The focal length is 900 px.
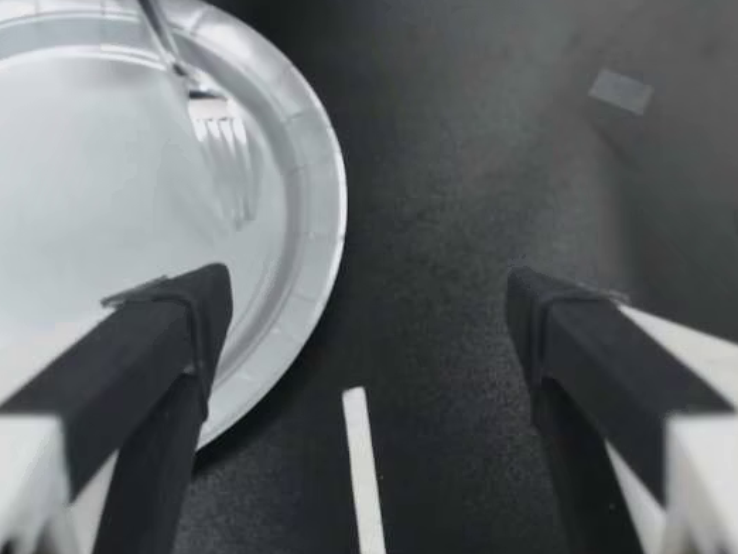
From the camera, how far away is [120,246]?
391 millimetres

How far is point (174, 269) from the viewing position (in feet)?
1.271

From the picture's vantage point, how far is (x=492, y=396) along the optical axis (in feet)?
1.199

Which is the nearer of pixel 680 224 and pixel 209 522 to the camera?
pixel 209 522

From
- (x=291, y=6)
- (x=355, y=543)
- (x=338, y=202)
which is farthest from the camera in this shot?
(x=291, y=6)

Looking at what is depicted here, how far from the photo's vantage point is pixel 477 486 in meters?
0.348

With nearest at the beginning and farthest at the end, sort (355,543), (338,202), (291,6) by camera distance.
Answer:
1. (355,543)
2. (338,202)
3. (291,6)

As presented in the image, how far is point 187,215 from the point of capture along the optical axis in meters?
0.400

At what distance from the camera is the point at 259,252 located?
0.392 metres

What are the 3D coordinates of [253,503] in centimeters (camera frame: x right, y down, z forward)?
(-4.4, 8.7, 34.3)

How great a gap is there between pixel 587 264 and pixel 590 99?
92mm

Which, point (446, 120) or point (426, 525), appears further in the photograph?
point (446, 120)

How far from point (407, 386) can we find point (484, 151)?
0.123 meters

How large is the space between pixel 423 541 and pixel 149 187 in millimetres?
197

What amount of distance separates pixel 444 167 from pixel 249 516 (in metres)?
0.180

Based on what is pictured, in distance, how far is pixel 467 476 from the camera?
350 mm

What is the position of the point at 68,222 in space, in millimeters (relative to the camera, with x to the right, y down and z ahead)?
(-132, -24, 397)

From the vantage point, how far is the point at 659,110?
1.431 feet

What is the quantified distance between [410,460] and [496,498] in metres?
0.036

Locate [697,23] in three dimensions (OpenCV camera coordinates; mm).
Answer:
(168, -130, 463)

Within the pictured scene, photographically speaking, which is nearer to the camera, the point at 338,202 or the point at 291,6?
the point at 338,202

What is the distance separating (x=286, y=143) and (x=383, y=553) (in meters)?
0.188

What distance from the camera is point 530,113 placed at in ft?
1.421
